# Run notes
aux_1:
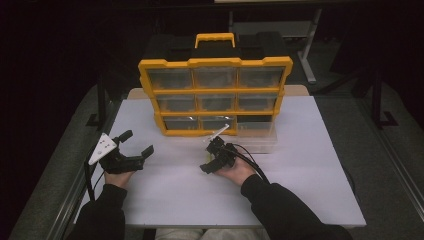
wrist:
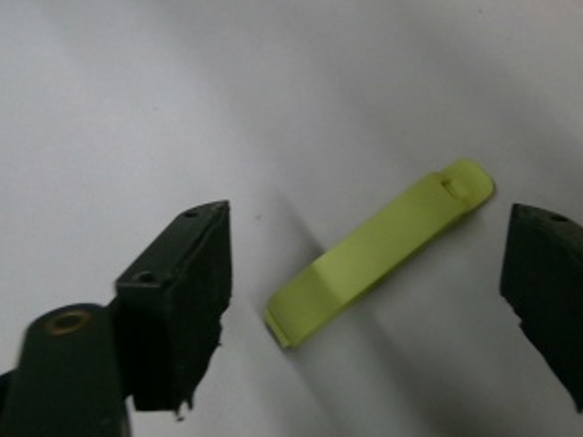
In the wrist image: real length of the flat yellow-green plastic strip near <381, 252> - 0.070 m
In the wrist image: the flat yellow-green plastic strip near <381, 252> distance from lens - 0.106 m
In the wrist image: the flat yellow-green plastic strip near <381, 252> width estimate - 0.014 m
